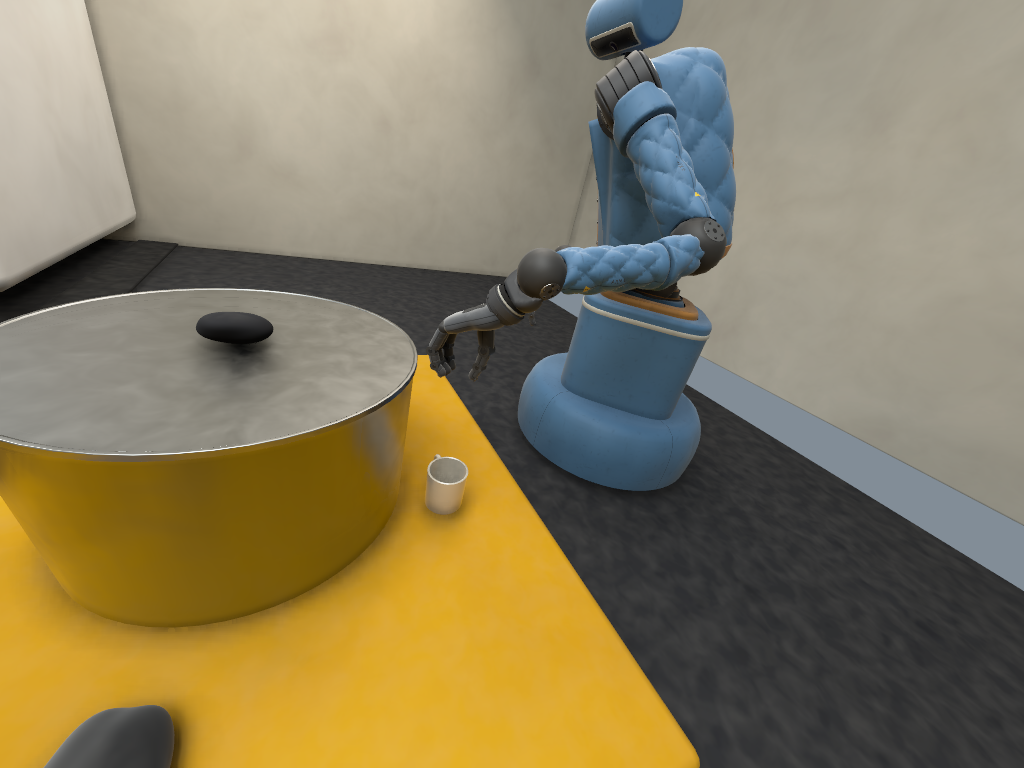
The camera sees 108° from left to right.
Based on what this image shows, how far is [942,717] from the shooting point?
66.6 cm

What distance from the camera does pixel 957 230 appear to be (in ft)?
4.563

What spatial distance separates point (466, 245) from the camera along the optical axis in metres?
2.928

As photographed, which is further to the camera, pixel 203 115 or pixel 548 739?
pixel 203 115

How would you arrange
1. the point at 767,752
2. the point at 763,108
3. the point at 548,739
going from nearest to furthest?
the point at 548,739 < the point at 767,752 < the point at 763,108

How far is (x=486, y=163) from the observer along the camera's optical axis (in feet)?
8.846

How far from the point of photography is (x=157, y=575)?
1.499ft

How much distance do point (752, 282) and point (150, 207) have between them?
3.319 metres

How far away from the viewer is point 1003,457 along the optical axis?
52.34 inches

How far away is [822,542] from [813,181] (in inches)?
66.57

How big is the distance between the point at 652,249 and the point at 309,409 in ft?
1.770

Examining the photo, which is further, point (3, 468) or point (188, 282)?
point (188, 282)

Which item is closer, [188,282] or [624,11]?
[624,11]

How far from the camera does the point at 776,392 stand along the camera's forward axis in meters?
1.955

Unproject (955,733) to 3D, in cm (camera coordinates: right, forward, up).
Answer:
(77.4, 64.7, -61.0)

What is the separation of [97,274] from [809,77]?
3.307 m

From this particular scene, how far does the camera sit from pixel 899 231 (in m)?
1.524

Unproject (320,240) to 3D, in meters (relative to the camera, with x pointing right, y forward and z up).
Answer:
(-1.274, 2.463, 0.955)

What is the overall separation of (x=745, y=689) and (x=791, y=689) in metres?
0.093

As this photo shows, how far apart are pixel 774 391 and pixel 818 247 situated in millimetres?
721

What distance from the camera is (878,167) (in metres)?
1.567

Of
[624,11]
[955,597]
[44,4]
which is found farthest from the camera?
[44,4]

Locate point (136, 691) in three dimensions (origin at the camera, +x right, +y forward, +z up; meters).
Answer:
(-0.457, 0.450, -0.374)
